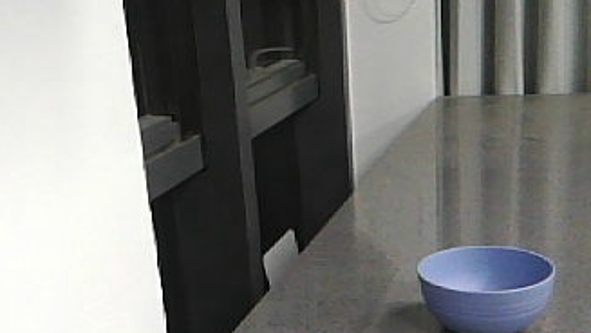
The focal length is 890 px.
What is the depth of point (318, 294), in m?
1.129
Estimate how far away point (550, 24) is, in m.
2.443
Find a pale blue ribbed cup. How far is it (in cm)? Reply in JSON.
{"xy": [485, 294], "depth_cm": 90.3}
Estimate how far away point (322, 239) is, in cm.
134.3
